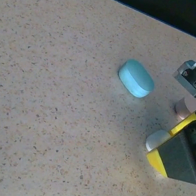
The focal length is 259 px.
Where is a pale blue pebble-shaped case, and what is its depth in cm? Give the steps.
Location: (136, 78)
Opposite edges: (124, 63), (148, 93)
Apparent size = sqrt((148 - 124)**2 + (93 - 63)**2) = 38 px
Physical size ~ 5.7 cm
Distance = focal length * physical size / apparent size = 259 * 5.7 / 38 = 38.9 cm
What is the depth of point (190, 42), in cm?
59.1
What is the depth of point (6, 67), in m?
0.30
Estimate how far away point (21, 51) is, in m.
0.32
